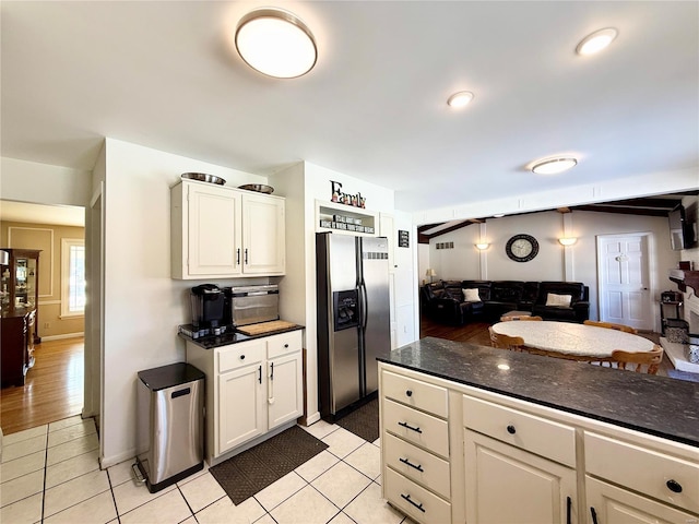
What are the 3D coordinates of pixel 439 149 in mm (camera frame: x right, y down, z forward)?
(823, -1032, 2596)

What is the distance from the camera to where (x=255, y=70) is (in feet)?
4.86

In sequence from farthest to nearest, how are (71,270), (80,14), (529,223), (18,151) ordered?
(529,223) > (71,270) > (18,151) > (80,14)

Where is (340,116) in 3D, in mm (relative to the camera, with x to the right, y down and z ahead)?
(-65, -1017, 1983)

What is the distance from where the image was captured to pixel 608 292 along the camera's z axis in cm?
663

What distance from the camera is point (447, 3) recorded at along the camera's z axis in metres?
1.14

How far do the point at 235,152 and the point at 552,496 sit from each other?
9.87ft

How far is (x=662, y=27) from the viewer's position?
1.27 metres

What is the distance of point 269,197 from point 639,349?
3.46 m

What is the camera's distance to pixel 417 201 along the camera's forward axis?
4621 mm

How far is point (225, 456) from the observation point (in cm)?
221

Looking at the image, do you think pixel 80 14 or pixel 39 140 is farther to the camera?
pixel 39 140

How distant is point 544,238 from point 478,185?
5222 millimetres

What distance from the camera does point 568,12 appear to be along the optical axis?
3.86 ft

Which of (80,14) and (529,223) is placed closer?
(80,14)

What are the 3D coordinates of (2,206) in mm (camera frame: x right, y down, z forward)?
(-5246, -834, 4301)

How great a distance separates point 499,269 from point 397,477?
8008mm

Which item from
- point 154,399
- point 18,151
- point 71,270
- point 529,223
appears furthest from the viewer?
point 529,223

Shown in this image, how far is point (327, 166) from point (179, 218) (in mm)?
1470

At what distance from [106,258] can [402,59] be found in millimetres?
2506

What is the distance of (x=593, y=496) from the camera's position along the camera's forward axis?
1.04 m

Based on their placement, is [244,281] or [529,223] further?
[529,223]

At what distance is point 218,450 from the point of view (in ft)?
6.93
